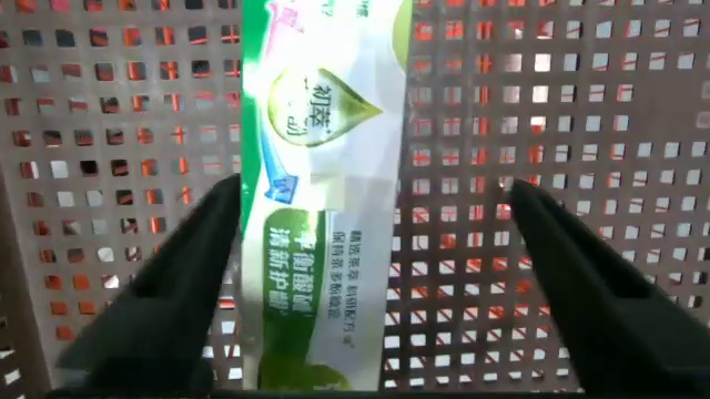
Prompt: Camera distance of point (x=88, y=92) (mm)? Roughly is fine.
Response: 125 mm

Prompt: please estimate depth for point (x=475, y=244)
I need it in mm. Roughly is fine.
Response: 145 mm

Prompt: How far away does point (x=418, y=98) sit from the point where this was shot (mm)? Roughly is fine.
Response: 130 mm

